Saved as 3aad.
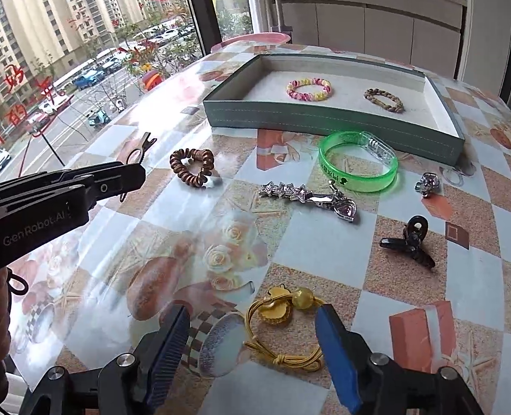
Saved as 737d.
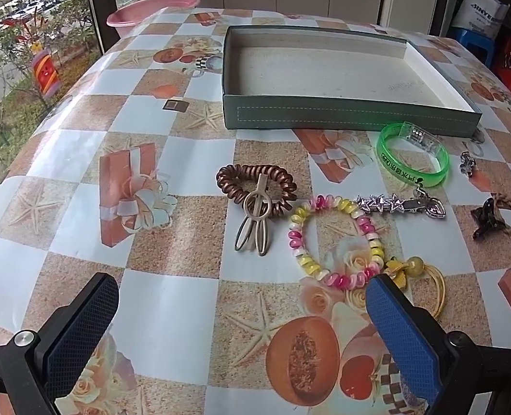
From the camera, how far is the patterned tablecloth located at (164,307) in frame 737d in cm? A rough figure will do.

Roughly 17 cm

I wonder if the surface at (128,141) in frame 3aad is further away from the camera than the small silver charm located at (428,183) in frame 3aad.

Yep

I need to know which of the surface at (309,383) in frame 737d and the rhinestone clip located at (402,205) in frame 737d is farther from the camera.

The rhinestone clip located at (402,205) in frame 737d

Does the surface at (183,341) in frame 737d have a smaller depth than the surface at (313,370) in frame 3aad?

Nope

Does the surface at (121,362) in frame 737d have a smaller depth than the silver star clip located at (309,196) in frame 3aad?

Yep

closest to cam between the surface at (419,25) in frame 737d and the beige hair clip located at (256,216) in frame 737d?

The beige hair clip located at (256,216) in frame 737d

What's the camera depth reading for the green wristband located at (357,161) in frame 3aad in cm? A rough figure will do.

Roughly 23 cm

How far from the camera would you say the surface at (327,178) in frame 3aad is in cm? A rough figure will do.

Roughly 22 cm

